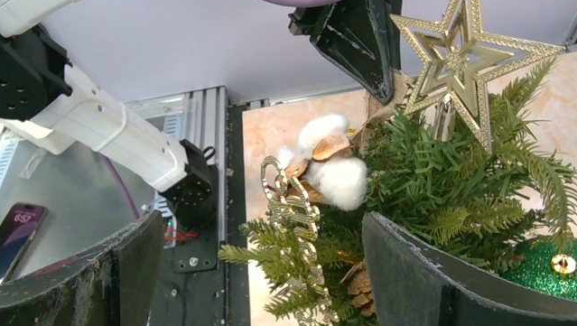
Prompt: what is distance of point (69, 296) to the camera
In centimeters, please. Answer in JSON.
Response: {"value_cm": 7.6}

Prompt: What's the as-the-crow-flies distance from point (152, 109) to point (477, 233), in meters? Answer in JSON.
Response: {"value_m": 0.734}

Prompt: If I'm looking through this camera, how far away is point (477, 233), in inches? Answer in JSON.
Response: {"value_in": 9.4}

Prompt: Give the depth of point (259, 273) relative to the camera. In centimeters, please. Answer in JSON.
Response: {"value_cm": 59.0}

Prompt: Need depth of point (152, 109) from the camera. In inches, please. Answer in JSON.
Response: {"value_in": 32.6}

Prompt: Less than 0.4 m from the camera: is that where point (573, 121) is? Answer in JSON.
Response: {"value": false}

